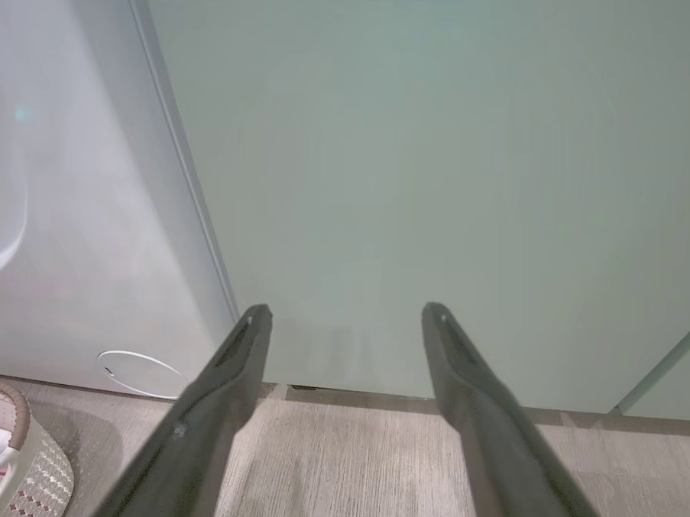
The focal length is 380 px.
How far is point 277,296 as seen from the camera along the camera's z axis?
1.154 ft

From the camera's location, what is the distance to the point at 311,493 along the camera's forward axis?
44.2 centimetres

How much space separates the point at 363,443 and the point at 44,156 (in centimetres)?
46.4

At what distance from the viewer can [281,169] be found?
26.5 cm

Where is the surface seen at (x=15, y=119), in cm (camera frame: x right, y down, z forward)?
(-21.8, -9.3, 24.5)

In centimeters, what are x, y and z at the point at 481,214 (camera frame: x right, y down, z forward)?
(9.8, -3.1, 27.1)

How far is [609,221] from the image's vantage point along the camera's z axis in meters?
0.264

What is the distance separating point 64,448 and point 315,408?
13.83 inches

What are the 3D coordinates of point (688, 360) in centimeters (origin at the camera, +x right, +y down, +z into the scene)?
(34.3, 10.1, 35.3)

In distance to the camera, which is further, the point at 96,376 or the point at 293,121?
the point at 96,376

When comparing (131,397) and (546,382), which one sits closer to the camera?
(546,382)

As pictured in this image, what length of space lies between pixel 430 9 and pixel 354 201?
0.122m

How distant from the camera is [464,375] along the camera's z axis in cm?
8.0

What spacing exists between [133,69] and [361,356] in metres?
0.317

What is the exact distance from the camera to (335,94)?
229 millimetres

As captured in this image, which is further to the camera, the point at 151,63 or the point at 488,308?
the point at 488,308

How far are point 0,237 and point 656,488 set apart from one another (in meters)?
0.800

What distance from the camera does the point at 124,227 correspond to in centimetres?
29.7

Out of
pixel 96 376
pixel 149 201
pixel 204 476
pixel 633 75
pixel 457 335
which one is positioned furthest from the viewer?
pixel 96 376

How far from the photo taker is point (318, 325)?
373 millimetres

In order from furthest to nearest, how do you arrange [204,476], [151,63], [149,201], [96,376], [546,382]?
[96,376]
[546,382]
[149,201]
[151,63]
[204,476]

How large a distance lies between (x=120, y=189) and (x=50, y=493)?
369 mm

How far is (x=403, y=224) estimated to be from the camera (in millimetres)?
284
